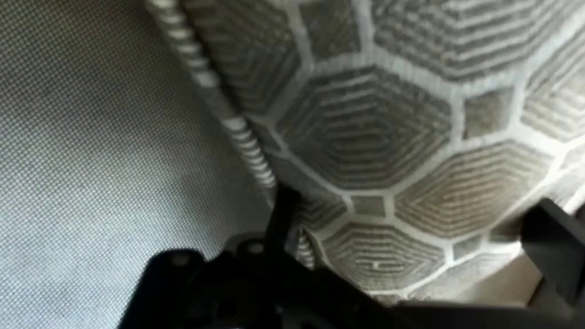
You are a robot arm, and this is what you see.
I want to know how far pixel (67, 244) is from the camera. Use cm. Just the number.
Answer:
17.7
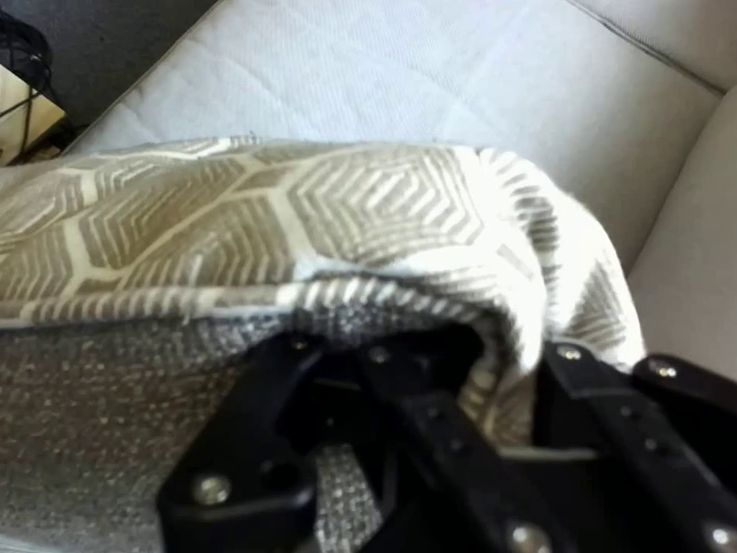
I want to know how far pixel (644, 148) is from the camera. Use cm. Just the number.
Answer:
72.3
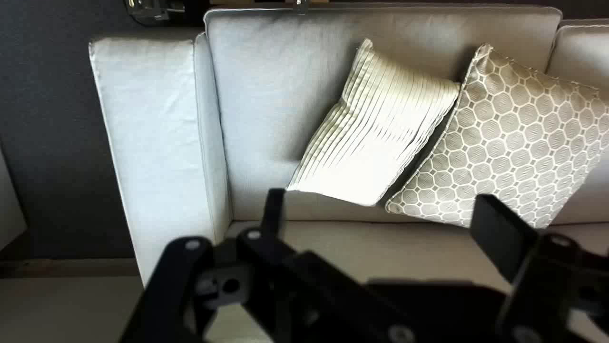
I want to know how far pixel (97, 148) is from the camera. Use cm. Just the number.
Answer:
132.5
